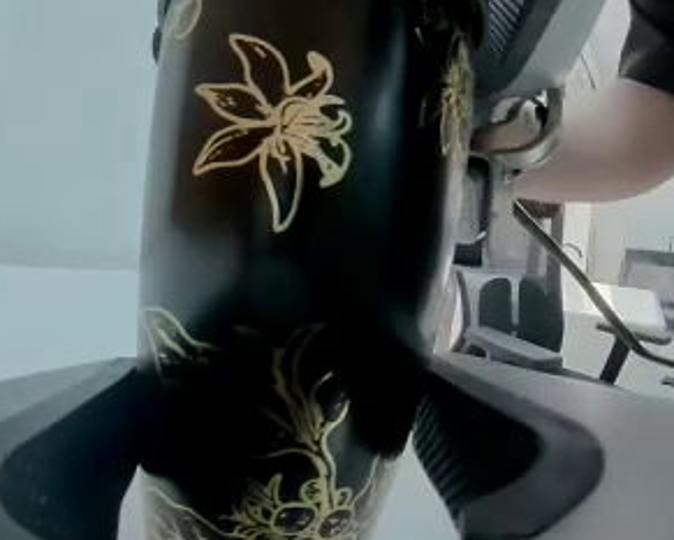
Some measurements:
- Report the depth value at the travel cup at pixel (302, 232). Measure in millimetres. Just the number.
= 71
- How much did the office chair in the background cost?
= I can't tell its price from the photo.
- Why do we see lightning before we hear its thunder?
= Light travels much faster than sound, so the flash reaches us first.
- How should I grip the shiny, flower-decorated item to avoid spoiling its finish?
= Gently, with soft, clean padding.
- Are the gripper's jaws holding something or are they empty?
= The jaws are closed around a dark object with a gold floral design.
